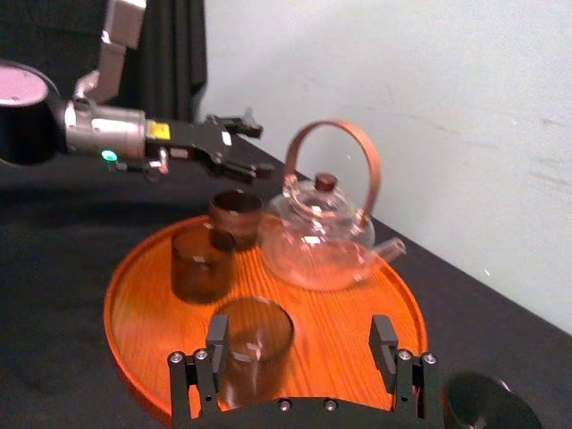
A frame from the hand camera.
> How far does the camera sit from the spot at <287, 25>? Tell me briefly.
71.7 cm, roughly.
> Tell me how far into the scene the spot at <514, 100> sits, measured from the camera. Tell me briefly.
Approximately 42.9 cm.
> Find the distance between the spot at <244, 214> and the spot at <312, 261>. Tell me briefly.
It's about 10.4 cm.
> Of the two, the spot at <312, 261> and the spot at <450, 382>, which one is farther back? Tell me briefly.
That's the spot at <312, 261>.
> I need to know if the spot at <426, 388> is closer than 6.6 cm to the camera.
No.
